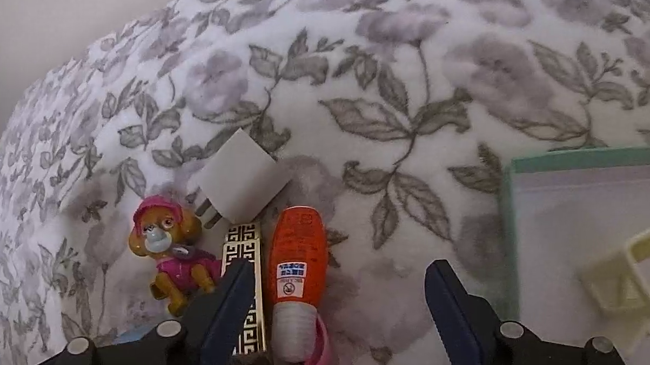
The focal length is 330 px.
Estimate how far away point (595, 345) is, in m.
0.059
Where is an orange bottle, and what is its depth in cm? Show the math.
Pixel: (299, 244)
Opposite edges: (267, 280), (324, 287)
Apparent span = √((324 - 267)² + (287 - 280)²) = 57 px
True span ≈ 2.6 cm
Distance = focal length × true span / apparent span = 330 × 2.6 / 57 = 15.1 cm
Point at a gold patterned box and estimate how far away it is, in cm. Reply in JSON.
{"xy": [245, 237], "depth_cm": 16.5}
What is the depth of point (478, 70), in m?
0.190
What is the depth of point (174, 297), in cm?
15.5
